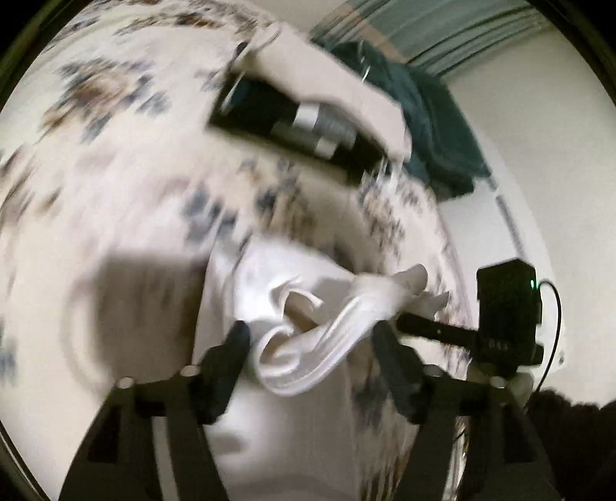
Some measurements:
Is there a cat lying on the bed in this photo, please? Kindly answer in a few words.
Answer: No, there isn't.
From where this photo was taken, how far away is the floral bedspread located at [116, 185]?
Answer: 17 cm
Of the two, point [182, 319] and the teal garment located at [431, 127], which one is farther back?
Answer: the teal garment located at [431, 127]
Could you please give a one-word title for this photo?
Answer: Laundry
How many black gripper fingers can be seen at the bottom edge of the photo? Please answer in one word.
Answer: Two
